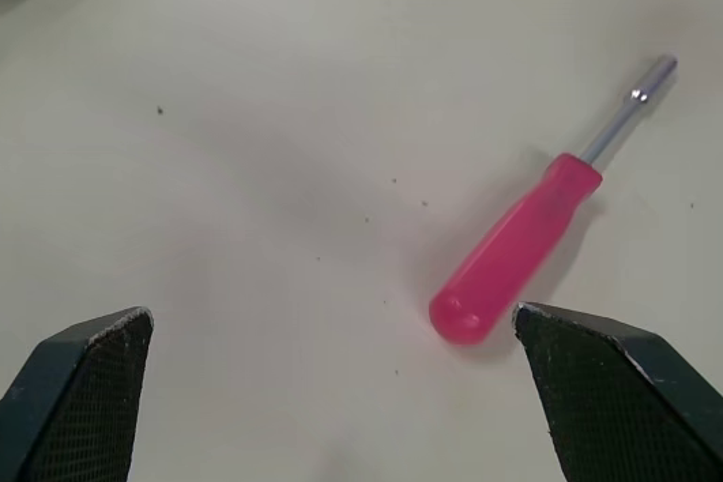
[request] Let's figure out how wide the pink handle near column 485, row 285 is. Measure in millimetres. No need to be exact.
[reply] 19 millimeters.
